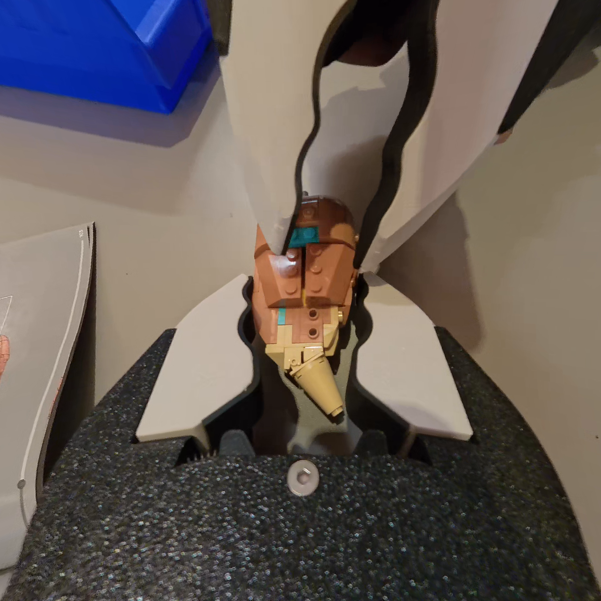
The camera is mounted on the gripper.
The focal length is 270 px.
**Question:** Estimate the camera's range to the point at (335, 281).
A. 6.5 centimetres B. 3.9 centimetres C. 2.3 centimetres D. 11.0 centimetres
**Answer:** D

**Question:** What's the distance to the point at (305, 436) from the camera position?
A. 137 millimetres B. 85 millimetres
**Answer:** A

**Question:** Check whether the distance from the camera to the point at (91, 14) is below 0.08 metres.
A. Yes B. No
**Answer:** B

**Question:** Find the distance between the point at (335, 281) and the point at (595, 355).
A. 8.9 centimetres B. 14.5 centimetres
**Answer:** B

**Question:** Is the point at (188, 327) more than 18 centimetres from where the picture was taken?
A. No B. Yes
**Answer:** A

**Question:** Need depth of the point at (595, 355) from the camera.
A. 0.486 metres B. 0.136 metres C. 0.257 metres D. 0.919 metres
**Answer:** B

